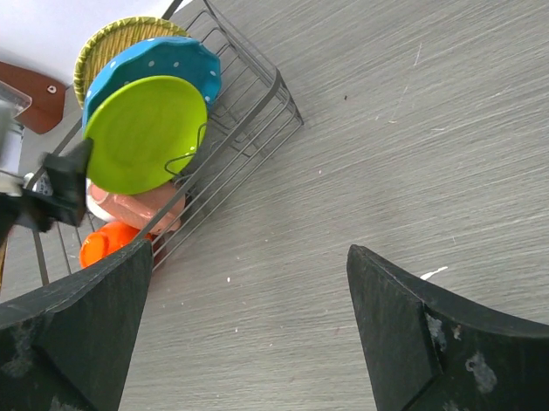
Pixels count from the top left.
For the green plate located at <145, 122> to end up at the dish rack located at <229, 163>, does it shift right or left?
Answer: right
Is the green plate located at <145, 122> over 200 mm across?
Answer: nope
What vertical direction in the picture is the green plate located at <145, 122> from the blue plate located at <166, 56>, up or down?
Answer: down
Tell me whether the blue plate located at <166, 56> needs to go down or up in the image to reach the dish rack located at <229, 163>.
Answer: down
